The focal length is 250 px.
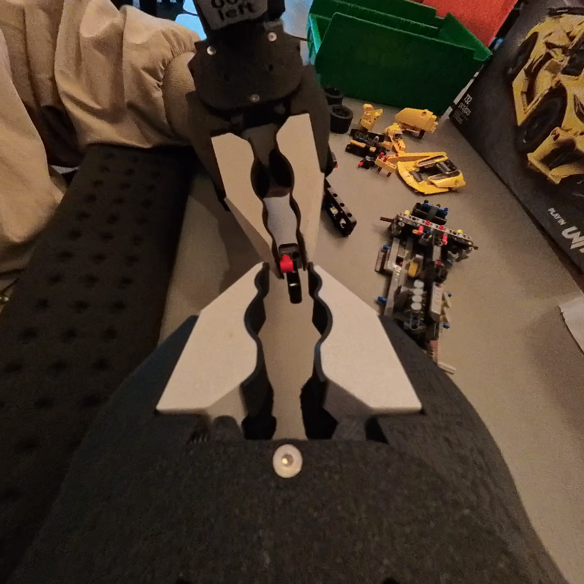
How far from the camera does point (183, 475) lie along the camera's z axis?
47mm

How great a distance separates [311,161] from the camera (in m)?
0.161

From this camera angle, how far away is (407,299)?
24.2 cm

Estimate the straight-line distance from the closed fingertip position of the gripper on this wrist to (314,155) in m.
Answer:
0.076

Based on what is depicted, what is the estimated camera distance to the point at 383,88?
0.452 meters

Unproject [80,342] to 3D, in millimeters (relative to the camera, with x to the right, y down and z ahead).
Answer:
(-142, 34, 165)

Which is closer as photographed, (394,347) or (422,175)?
(394,347)

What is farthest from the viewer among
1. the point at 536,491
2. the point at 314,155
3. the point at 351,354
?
the point at 536,491

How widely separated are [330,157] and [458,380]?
0.737 ft

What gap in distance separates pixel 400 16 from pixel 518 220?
19.46 inches

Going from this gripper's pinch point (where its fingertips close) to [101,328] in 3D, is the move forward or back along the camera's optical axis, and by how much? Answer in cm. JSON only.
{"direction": "forward", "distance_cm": 1.9}

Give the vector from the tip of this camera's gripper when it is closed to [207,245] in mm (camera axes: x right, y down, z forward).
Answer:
(-85, -32, 95)

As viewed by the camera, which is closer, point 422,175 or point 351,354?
point 351,354

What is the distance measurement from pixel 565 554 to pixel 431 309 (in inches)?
7.60

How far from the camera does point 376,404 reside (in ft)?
0.210

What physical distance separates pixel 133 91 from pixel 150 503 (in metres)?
0.328

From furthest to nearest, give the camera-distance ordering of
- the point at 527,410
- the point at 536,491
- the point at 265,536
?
1. the point at 527,410
2. the point at 536,491
3. the point at 265,536

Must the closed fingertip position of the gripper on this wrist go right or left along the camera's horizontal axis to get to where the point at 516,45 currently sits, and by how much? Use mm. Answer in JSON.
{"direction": "right", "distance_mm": 352}

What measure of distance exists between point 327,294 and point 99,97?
312mm

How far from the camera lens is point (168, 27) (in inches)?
9.02

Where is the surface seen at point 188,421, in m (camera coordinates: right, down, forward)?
(-0.026, 0.032, 0.060)

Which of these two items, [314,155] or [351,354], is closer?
[351,354]

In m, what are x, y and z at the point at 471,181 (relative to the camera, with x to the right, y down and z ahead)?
(0.292, -0.180, 0.400)

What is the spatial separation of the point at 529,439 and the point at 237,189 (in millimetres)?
313

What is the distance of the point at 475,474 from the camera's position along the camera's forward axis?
0.167ft

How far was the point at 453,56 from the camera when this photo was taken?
40.7 cm

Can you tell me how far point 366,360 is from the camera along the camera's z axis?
0.076 meters
